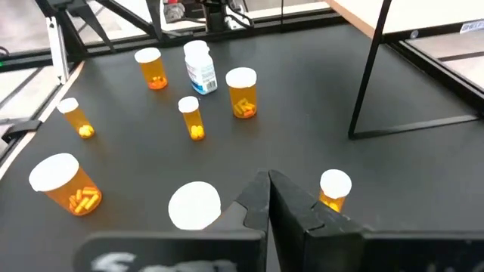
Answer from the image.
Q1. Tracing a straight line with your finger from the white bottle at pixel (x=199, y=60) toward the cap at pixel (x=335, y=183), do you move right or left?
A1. Right

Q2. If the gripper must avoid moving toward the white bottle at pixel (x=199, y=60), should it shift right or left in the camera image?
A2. Right

